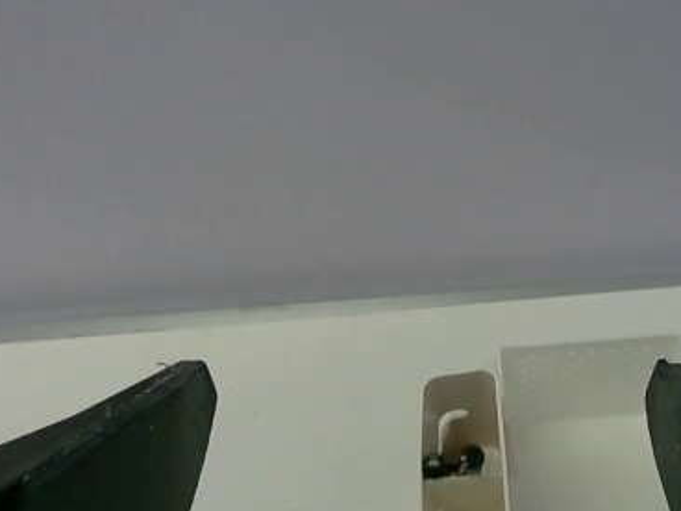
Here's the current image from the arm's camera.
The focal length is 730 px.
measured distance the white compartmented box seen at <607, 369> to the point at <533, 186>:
6.1 inches
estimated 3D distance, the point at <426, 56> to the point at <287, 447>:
11.8 inches
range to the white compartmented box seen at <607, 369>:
18.3 inches
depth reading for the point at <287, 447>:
21.7 inches
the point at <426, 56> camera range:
18.5 inches
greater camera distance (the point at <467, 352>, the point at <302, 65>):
the point at <467, 352>
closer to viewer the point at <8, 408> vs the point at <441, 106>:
the point at <441, 106>
